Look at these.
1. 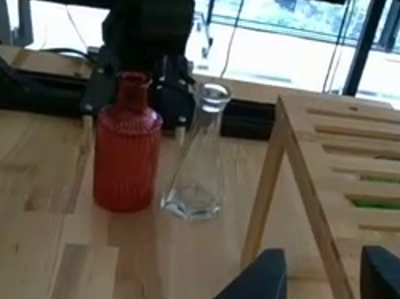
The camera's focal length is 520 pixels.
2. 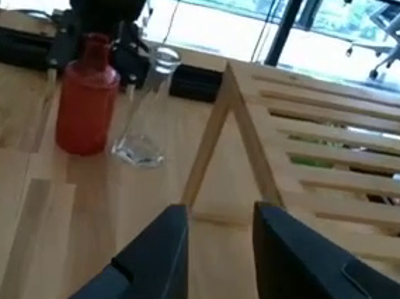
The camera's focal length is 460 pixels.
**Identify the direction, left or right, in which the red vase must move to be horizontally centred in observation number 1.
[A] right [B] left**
[A] right

